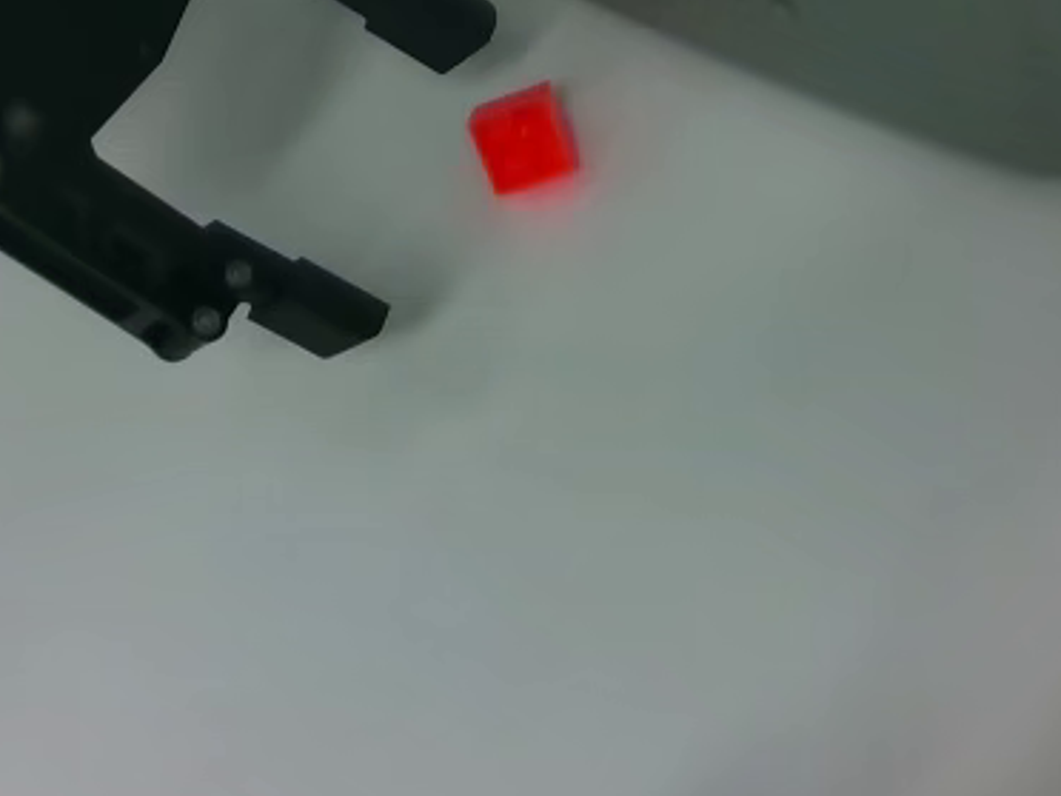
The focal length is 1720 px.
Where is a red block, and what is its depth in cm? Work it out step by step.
Pixel: (529, 141)
Opposite edges: (510, 98), (538, 182)
Size in pixels = √((538 − 510)² + (182 − 98)²) = 89 px
Physical size ≈ 1.6 cm
Depth = focal length × physical size / size in pixels = 1720 × 1.6 / 89 = 30.9 cm
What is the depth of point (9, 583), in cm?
33.7
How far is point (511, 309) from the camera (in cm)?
31.3
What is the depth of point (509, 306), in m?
0.314
